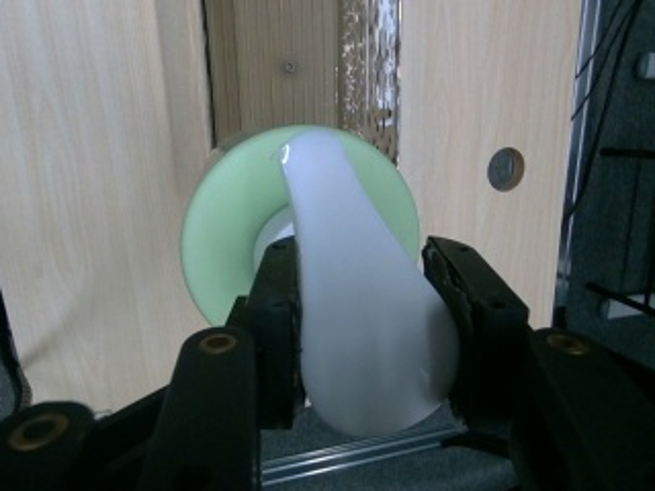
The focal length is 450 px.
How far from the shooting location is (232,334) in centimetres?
7.4

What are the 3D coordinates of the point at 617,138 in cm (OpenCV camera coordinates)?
(85.8, -31.9, 130.6)

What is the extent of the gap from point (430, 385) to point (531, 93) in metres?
0.497

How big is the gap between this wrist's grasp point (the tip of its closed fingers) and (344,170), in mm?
30

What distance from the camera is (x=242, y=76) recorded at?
39.9cm

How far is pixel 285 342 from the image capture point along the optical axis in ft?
0.254

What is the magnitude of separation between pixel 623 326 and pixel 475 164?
1.348 metres

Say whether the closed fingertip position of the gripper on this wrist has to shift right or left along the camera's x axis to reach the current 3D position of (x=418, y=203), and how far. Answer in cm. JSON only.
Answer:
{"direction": "right", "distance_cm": 8.9}

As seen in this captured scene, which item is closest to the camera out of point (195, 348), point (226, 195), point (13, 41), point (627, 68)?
point (195, 348)

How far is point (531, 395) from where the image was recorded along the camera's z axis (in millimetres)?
71

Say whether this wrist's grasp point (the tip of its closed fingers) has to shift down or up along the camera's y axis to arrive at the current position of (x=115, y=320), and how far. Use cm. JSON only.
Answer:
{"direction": "down", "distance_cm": 6.5}

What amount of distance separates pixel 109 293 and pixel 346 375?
15.51 inches

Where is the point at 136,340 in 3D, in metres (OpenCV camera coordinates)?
(-0.187, 0.093, 0.433)

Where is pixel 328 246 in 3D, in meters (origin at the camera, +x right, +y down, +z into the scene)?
(0.000, 0.000, 0.094)

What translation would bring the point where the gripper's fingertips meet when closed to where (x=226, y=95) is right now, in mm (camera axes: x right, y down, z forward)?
(-100, -142, 287)

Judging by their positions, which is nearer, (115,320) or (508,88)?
(115,320)

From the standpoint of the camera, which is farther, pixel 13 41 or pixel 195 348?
pixel 13 41

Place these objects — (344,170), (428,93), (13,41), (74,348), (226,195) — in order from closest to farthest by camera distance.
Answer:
(344,170), (226,195), (13,41), (74,348), (428,93)

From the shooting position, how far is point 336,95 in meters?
0.427

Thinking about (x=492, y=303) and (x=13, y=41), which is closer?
(x=492, y=303)

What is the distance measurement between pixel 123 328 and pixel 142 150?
17.0 centimetres

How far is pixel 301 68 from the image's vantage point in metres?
0.412

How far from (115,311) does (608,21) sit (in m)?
1.421

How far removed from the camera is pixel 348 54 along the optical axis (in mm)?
420

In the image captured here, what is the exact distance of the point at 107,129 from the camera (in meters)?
0.382

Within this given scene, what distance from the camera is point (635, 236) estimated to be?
140.9cm

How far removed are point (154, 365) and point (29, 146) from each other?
0.751 feet
